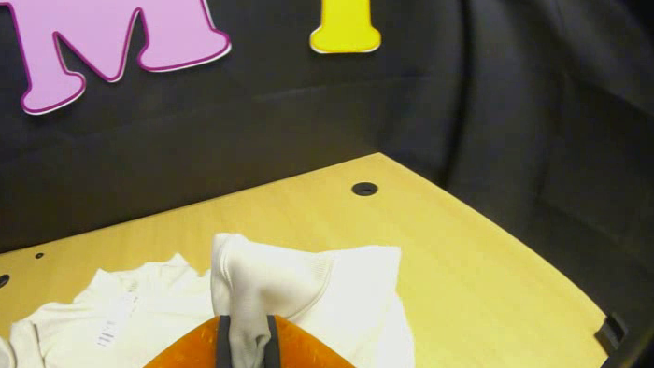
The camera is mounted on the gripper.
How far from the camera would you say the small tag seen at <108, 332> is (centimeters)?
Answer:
28.6 cm.
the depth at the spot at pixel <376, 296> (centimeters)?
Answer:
19.4 cm.
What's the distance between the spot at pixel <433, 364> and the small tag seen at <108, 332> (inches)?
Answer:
17.0 in.
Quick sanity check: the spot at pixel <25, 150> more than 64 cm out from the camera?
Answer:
No.
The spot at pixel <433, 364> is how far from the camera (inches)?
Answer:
10.7 in.
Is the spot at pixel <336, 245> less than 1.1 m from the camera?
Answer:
Yes.
